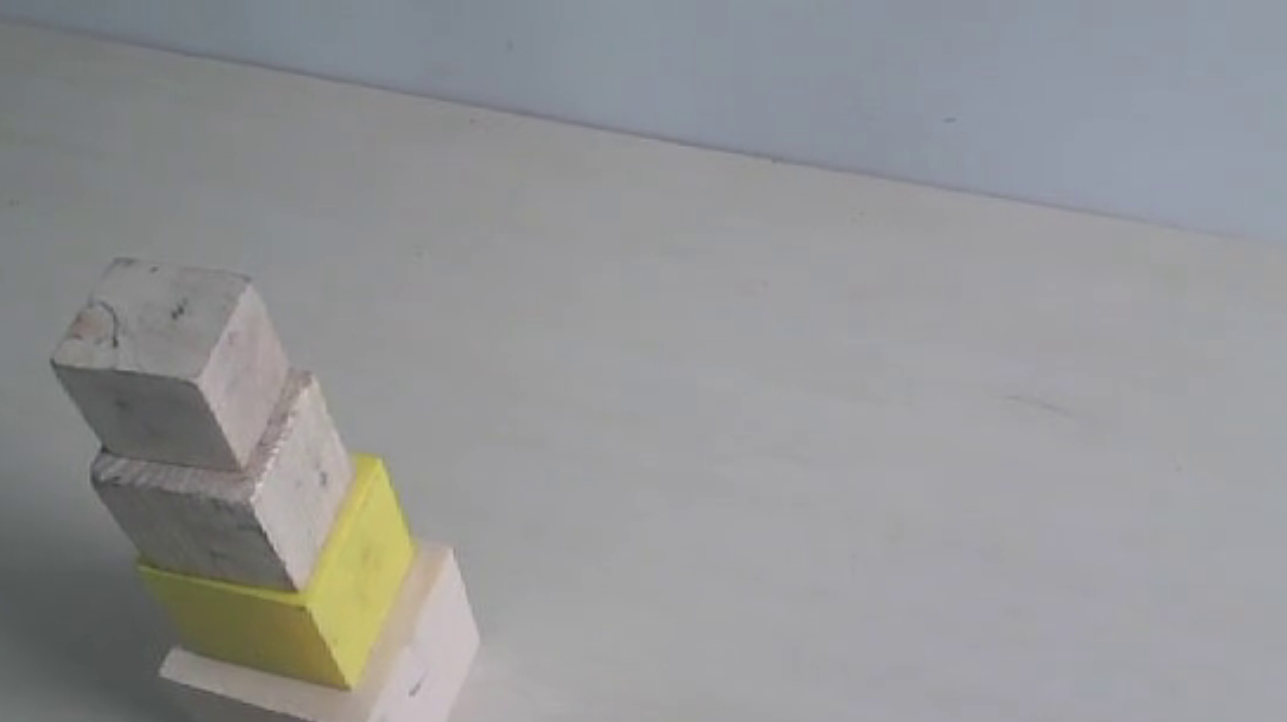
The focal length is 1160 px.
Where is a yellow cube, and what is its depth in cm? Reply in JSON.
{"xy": [315, 635], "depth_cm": 37.6}
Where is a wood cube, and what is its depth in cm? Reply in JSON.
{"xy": [168, 359], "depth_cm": 29.8}
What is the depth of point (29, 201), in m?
0.683
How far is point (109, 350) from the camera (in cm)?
30.0
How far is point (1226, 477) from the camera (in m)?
0.548
